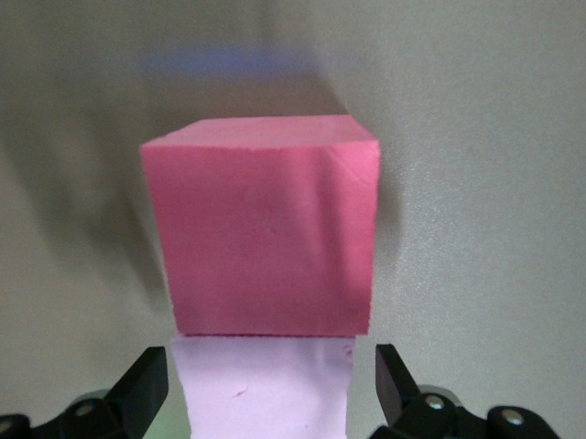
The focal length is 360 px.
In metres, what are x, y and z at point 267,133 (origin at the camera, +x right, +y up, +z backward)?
(-0.008, 0.026, -0.104)

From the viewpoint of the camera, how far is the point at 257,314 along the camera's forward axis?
10.8cm

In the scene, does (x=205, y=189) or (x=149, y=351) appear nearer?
(x=205, y=189)

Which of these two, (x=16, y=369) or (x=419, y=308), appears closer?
(x=419, y=308)

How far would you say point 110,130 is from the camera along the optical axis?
0.147 m

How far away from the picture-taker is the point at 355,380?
19.3cm

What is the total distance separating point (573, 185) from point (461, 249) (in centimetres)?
5.1

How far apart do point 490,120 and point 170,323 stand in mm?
176

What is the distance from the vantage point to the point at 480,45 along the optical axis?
5.08 inches

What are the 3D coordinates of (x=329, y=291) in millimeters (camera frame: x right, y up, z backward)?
(10, -21, -104)

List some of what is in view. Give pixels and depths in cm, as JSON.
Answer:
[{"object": "pink block", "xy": [270, 238], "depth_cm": 9.8}]

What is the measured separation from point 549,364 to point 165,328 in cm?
20.2

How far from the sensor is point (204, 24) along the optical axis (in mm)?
131

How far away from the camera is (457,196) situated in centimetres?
15.1

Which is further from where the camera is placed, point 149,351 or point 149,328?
point 149,328

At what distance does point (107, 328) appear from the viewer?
0.614ft

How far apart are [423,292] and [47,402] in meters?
0.227

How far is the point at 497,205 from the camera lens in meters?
0.152
